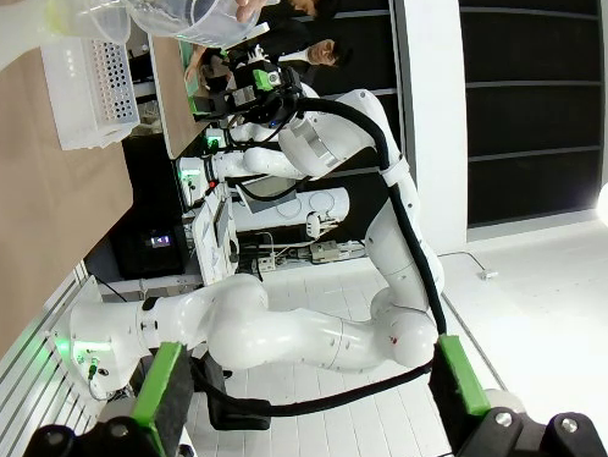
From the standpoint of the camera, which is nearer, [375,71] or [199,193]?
[199,193]

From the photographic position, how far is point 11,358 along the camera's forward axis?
0.58 m

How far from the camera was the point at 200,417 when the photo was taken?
3.07 metres

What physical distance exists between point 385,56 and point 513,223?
8.756ft

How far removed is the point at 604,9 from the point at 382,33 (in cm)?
306.2

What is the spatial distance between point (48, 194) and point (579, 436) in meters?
0.65

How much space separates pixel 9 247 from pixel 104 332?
367 millimetres

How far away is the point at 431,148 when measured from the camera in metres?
4.71

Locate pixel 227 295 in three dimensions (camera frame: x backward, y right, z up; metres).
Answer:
(-0.802, -0.141, -0.123)

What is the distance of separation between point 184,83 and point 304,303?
2806 mm

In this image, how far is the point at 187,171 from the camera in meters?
1.88

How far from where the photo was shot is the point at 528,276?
4420 millimetres

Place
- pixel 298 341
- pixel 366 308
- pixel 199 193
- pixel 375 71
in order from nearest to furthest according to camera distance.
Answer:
pixel 298 341, pixel 199 193, pixel 366 308, pixel 375 71

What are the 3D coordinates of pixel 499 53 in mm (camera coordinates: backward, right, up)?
(-4487, 2254, 2025)

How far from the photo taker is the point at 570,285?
4.12m

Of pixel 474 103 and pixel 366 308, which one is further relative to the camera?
pixel 474 103

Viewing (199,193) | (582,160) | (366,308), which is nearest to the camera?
(199,193)

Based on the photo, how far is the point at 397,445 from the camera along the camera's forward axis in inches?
106.43

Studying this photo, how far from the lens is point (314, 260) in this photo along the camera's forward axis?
5045 millimetres

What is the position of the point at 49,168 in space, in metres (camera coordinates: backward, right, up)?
(-0.566, -0.370, 0.087)

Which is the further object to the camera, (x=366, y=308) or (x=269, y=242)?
(x=269, y=242)

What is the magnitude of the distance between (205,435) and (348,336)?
2.62 m

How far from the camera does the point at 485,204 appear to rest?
521.3 cm
